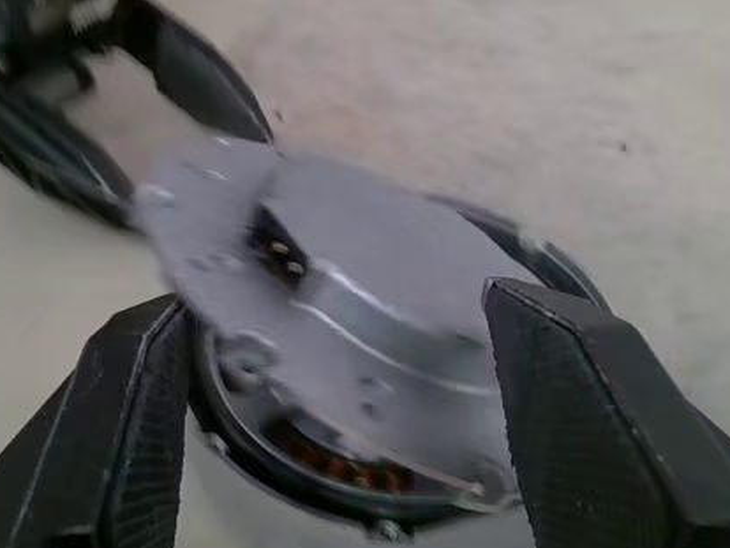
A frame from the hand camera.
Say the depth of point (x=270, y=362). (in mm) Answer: around 97 mm
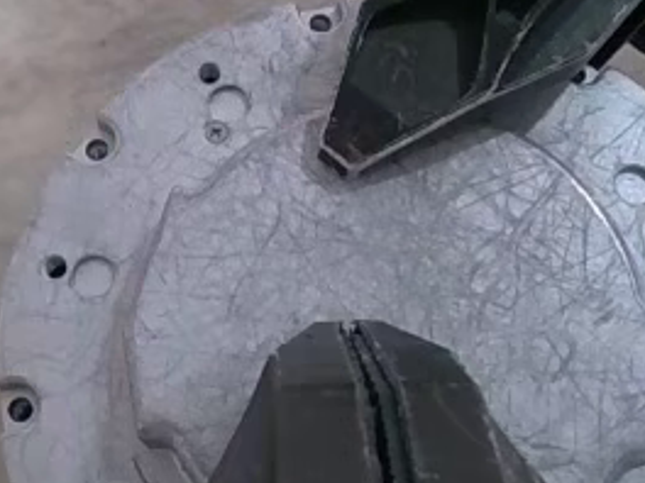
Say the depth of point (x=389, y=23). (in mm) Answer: around 109 mm
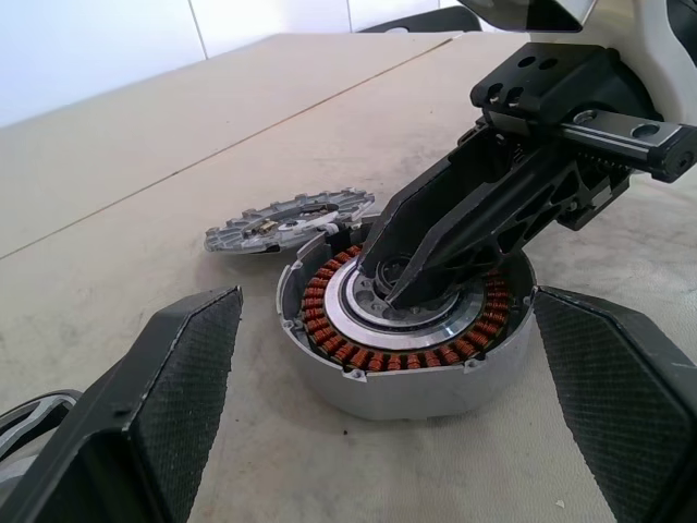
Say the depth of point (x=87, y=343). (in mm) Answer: around 195 mm
